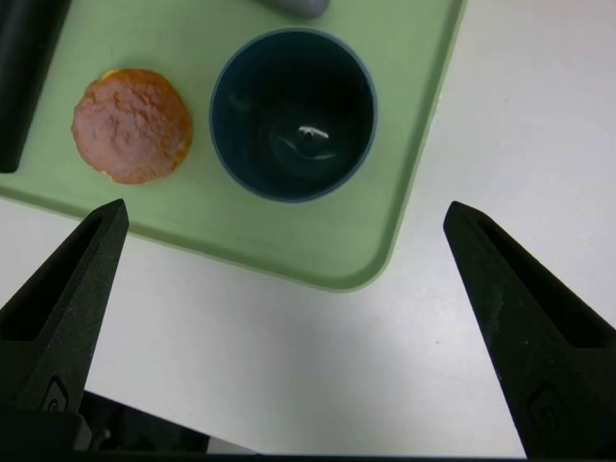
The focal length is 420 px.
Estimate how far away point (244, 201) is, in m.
0.29
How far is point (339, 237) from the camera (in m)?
0.28
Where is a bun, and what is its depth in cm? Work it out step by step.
Location: (131, 125)
Edges: (74, 141), (188, 110)
Span in the image = √((188 − 74)² + (141 − 110)²) = 118 px
Real span ≈ 7.3 cm
Depth = focal length × real span ÷ span in the image = 420 × 7.3 ÷ 118 = 26.0 cm
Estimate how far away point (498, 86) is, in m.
0.25
